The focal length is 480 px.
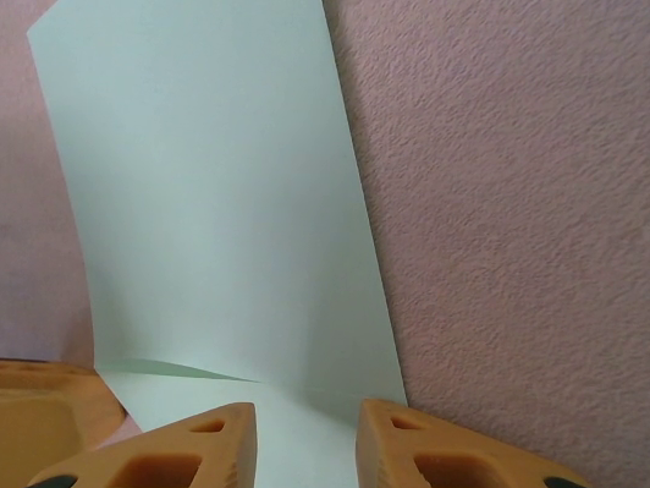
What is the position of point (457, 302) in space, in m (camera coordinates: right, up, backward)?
(0.021, -0.010, -0.079)

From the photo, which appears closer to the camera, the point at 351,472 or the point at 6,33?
the point at 351,472

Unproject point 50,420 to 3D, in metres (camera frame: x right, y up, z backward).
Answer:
(-0.063, -0.040, -0.107)

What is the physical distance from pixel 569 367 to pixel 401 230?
0.107 feet

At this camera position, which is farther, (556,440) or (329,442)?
(329,442)

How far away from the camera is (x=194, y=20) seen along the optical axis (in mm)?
99

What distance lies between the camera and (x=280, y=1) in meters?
0.087

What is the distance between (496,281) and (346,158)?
33mm

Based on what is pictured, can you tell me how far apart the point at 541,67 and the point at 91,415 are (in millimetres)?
138

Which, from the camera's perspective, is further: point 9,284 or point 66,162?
point 9,284

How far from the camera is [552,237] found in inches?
2.72

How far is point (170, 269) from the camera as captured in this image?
119 millimetres

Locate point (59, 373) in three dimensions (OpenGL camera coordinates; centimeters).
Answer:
(-8.1, -3.9, -14.3)

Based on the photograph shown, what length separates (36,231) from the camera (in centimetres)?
15.5

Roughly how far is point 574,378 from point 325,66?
6.4 cm

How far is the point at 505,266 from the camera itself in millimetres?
74

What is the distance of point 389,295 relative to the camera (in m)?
0.086

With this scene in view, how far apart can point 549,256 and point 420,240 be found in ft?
0.064

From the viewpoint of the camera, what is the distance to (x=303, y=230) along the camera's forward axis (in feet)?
0.306

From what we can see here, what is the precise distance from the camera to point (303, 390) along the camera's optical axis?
10.1 centimetres

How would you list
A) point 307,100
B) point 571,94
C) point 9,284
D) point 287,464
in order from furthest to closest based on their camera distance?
point 9,284
point 287,464
point 307,100
point 571,94

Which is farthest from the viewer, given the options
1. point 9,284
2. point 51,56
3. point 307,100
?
point 9,284
